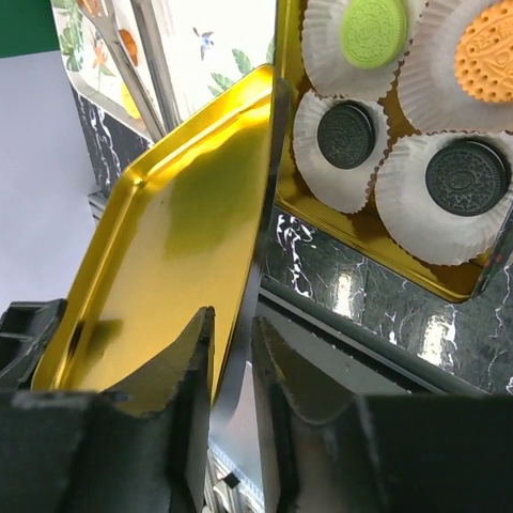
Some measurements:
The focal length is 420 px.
The green cookie near (375, 24) is placed, relative to the orange cookie near (511, 47), to the left in this shot.
The way the black cookie near (468, 173) must go, vertically in the frame, to land at the green cookie near (375, 24) is up.
In this photo, the way the green cookie near (375, 24) must go, left or right, to reach the black cookie near (468, 173) is right.
the on-screen vertical direction for getting the black cookie near (468, 173) to the orange cookie near (511, 47) is up
